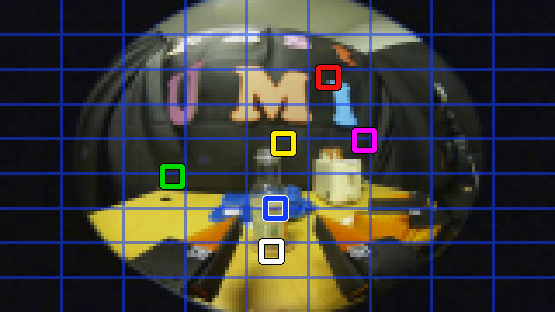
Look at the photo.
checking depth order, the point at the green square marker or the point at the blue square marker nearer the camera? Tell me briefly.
The point at the blue square marker is the nearer one.
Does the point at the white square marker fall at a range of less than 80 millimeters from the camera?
no
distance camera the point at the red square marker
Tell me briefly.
Depth: 570 millimeters.
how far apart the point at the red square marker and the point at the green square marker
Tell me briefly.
Around 933 millimeters, point to point.
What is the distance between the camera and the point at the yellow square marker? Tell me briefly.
Estimated at 555 millimeters.
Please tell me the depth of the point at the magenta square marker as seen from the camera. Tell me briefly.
About 608 millimeters from the camera.
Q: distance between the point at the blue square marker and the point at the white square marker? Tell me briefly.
About 95 millimeters, straight-line.
